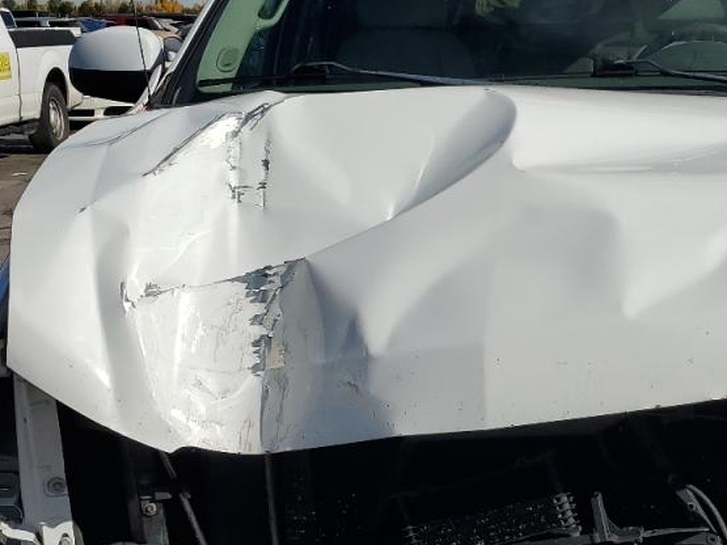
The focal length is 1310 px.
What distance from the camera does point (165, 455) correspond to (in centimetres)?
225

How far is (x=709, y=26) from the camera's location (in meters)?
3.51

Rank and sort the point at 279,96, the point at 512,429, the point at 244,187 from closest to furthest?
1. the point at 512,429
2. the point at 244,187
3. the point at 279,96

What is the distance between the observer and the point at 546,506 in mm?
2214

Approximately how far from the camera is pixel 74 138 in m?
3.20

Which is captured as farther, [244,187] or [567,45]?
[567,45]

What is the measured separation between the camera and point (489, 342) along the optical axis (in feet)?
6.73

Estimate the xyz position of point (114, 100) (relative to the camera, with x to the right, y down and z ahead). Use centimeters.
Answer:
(-72, -50, 403)

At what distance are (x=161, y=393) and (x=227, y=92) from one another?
55.9 inches

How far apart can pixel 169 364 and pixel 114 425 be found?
0.15m

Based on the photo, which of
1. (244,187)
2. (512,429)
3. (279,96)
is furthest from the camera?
(279,96)

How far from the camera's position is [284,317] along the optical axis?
2.27m

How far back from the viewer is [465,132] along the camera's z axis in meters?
2.61

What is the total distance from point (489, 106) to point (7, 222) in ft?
27.0

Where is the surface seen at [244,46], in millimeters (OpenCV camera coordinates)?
(-322, -623, 3754)

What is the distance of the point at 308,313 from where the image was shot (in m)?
2.25

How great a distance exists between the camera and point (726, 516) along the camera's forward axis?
2261 millimetres

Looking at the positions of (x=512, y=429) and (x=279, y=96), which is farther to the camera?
(x=279, y=96)

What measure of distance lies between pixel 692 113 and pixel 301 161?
82 cm

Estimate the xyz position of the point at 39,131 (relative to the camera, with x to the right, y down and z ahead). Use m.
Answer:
(-3.45, -1.50, 14.87)

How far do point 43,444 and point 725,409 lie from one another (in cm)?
117

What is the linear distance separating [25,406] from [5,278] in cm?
26

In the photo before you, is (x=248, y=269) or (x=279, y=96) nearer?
(x=248, y=269)
